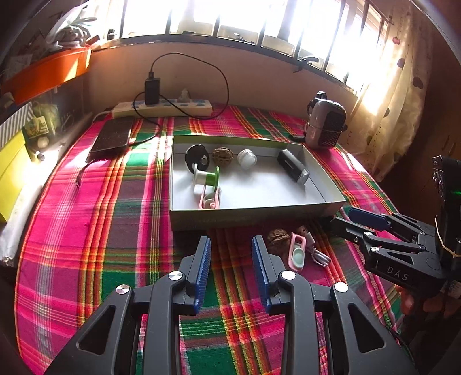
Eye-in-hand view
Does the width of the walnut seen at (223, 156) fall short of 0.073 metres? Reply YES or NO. YES
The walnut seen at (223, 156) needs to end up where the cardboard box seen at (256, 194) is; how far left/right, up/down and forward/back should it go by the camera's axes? 0.047 metres right / 0.056 metres down / 0.012 metres back
